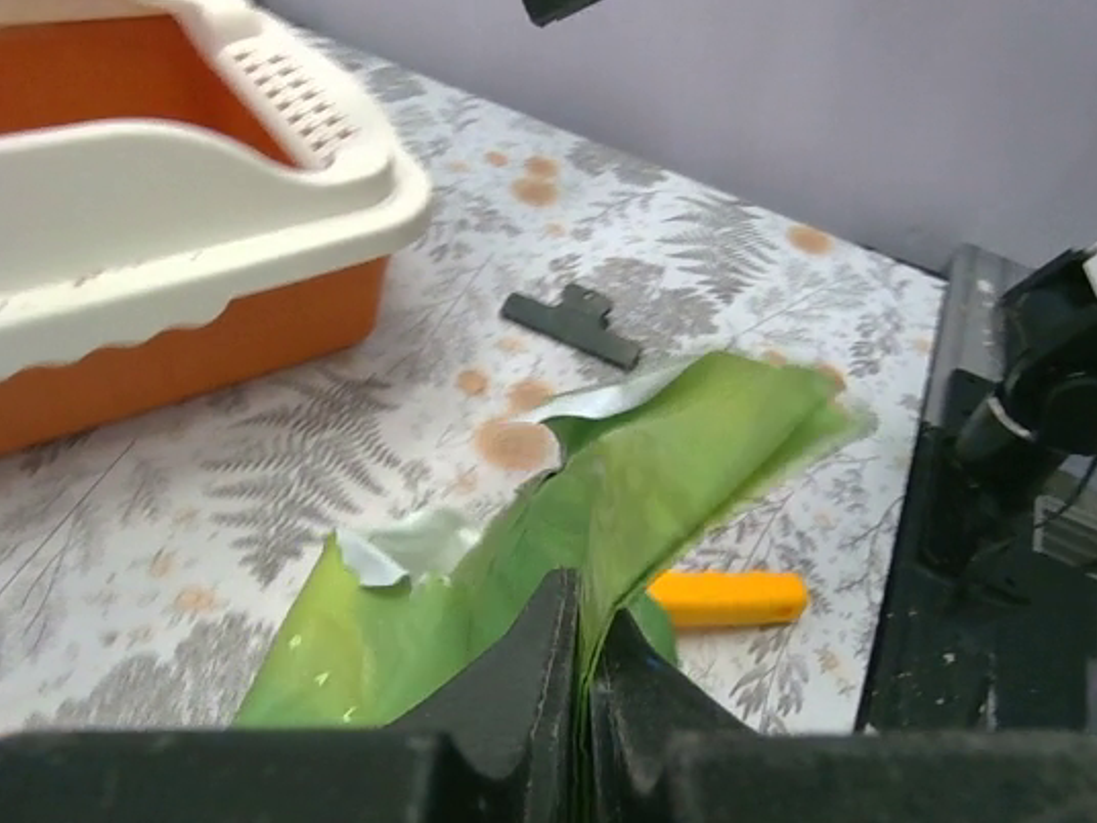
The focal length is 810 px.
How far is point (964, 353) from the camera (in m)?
0.629
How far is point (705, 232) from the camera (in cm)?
67.1
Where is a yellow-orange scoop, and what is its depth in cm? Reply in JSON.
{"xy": [694, 598], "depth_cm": 40.7}
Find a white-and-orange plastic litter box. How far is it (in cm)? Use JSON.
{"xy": [185, 195], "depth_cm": 35.9}
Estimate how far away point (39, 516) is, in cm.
39.8
